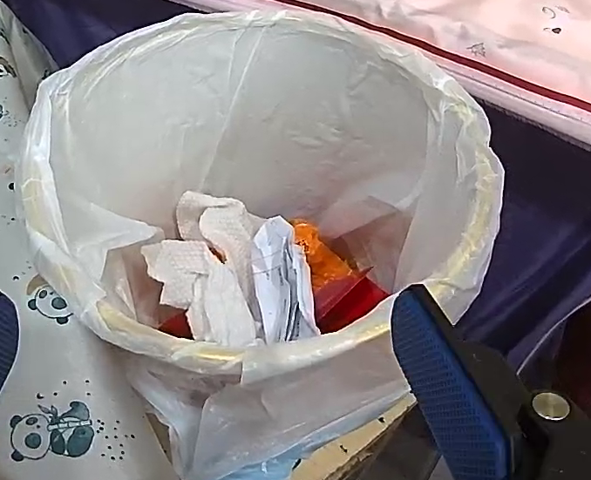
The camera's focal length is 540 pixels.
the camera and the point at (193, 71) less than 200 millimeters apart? No.
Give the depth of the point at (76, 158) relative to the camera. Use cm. 29.6 centimeters.
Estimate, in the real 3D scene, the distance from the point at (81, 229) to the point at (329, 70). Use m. 0.196 meters.
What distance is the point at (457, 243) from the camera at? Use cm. 23.4 centimeters.
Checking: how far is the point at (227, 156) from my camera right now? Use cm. 42.0 centimeters.
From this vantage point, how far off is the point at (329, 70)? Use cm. 35.5 centimeters.
